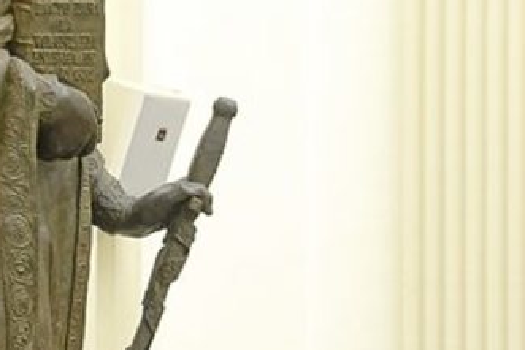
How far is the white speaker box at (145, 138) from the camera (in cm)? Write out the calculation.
Edges: (136, 86), (136, 197)
Actual size ≈ 31.3 cm
Apparent size = 197 − 86 = 111 px
Focal length ≈ 5400 px
Distance = focal length × actual size / apparent size = 5400 × 31.3 / 111 = 1522.7 cm
